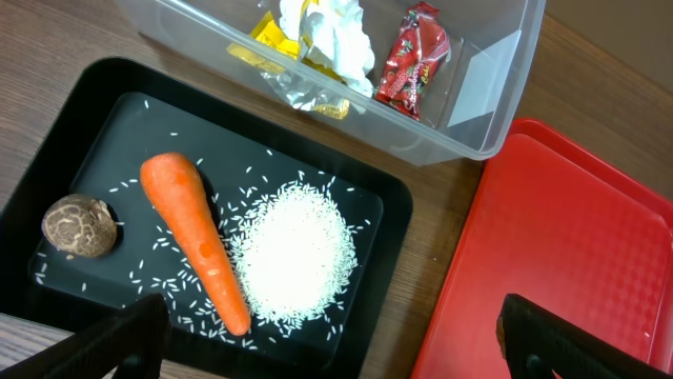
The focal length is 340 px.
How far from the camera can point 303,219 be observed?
0.302 m

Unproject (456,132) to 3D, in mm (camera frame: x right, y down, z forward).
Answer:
(110, -54, 311)

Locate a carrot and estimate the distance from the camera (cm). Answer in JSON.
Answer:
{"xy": [197, 237], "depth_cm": 25.3}

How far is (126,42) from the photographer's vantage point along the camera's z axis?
0.925 feet

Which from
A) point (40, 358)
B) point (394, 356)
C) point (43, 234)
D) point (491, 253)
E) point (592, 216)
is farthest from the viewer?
point (592, 216)

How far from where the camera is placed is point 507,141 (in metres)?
0.370

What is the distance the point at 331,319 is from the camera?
0.984 feet

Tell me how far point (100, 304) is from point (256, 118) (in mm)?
185

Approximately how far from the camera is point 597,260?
384 mm

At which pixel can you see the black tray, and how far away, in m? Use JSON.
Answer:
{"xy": [105, 116], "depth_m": 0.271}

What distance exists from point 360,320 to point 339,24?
255 mm

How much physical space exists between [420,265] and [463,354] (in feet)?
0.313

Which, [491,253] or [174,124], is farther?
[491,253]

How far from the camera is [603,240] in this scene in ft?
1.277

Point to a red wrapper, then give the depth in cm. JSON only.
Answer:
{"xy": [417, 58], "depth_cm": 32.1}

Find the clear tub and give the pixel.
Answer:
(493, 116)

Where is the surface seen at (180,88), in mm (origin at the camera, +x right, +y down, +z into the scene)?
(-122, -79, 264)

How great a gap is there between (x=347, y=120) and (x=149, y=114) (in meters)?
0.164

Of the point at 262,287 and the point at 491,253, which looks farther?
the point at 491,253

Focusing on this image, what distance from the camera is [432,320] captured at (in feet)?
1.068

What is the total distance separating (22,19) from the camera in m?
0.265
